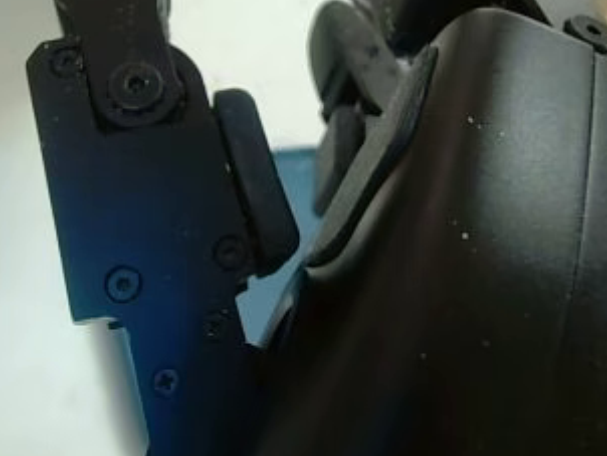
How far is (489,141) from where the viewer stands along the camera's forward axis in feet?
0.214

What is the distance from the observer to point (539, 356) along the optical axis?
6.0 cm

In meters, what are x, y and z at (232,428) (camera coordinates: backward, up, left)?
(-0.071, -0.022, 0.008)

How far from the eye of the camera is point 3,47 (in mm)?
188

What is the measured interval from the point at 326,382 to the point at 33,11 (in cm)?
16.2

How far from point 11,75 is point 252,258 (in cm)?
16.4

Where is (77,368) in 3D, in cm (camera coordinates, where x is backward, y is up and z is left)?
(-28.8, -6.5, 10.5)

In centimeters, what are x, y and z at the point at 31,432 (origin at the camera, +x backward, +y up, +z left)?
(-26.7, -8.7, 11.6)

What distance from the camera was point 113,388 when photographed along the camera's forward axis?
300mm

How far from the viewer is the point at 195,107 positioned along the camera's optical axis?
0.256 feet

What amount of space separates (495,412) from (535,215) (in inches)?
0.79

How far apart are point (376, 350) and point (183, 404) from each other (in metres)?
0.025

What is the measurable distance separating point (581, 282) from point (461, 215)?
0.014 m

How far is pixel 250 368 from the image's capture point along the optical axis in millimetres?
72

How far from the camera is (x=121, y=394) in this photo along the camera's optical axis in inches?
11.90

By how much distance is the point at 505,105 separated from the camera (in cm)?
6.7

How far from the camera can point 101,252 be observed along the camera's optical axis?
7.2cm
